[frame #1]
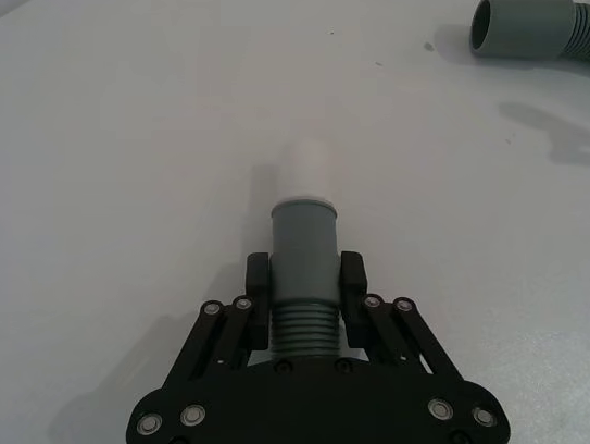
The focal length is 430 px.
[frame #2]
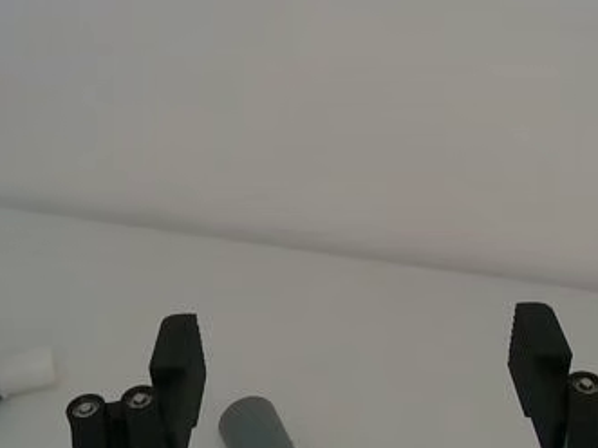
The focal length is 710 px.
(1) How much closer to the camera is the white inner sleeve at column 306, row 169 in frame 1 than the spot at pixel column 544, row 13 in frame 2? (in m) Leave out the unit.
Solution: 0.208
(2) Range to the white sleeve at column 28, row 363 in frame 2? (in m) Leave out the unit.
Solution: 0.353
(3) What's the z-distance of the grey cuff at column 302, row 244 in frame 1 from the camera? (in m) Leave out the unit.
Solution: 0.154
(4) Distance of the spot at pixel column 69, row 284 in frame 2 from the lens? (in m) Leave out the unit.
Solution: 0.432
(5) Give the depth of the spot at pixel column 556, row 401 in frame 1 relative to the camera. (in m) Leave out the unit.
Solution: 0.149
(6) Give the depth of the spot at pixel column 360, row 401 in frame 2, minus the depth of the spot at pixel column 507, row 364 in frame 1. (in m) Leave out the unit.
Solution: 0.202
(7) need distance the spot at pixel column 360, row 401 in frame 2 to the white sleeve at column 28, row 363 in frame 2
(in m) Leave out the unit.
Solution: 0.166
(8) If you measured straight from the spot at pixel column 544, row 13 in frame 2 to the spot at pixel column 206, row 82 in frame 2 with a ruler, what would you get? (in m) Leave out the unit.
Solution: 0.200
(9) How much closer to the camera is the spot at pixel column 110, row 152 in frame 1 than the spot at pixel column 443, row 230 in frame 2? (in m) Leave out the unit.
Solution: 0.275
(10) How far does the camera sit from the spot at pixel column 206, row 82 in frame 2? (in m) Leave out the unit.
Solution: 0.442
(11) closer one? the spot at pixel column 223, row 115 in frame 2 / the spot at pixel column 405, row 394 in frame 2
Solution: spot at pixel column 405, row 394 in frame 2
